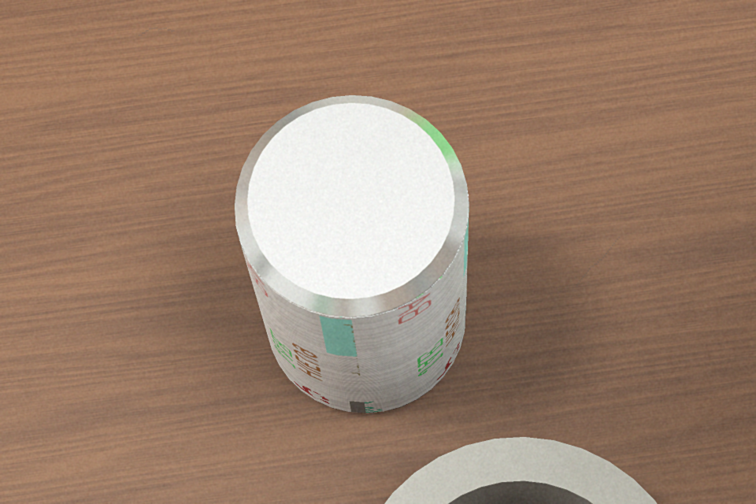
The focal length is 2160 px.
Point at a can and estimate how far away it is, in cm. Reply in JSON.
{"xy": [357, 250], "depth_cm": 60.0}
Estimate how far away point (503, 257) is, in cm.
72.6
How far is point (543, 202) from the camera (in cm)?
73.2
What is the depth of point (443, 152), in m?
0.609
